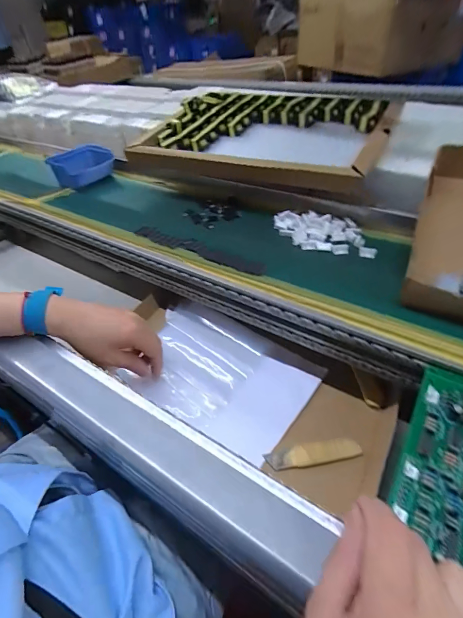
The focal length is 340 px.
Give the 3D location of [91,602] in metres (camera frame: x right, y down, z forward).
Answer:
(-0.116, 0.243, 0.280)

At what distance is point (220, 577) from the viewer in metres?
0.330

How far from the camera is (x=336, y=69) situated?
149.1 cm

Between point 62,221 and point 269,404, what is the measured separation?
0.441 meters

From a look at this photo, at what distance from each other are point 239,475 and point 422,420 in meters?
0.150

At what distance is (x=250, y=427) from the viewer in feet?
1.233

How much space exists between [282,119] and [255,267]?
35.7 centimetres

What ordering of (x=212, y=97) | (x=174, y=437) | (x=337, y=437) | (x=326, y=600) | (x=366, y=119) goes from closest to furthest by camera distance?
(x=326, y=600)
(x=174, y=437)
(x=337, y=437)
(x=366, y=119)
(x=212, y=97)

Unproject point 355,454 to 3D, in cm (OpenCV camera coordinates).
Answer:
(12.8, 14.9, 34.7)

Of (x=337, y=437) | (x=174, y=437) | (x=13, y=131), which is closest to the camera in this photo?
(x=174, y=437)

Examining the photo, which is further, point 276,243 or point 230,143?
point 230,143

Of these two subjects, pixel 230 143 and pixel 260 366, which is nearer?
pixel 260 366

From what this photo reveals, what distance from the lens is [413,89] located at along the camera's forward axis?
999mm

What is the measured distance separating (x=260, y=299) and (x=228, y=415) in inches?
5.49

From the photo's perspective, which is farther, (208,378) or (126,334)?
(208,378)

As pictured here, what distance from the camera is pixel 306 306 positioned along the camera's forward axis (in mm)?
365

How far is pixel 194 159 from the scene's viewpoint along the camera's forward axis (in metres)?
0.511

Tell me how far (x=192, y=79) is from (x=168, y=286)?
1.437 metres

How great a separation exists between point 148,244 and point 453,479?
1.373ft

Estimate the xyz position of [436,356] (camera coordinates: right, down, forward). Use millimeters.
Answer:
(186, 43, 307)

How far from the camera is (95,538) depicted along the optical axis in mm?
312

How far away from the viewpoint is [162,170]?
636 mm

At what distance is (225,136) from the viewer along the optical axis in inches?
23.19
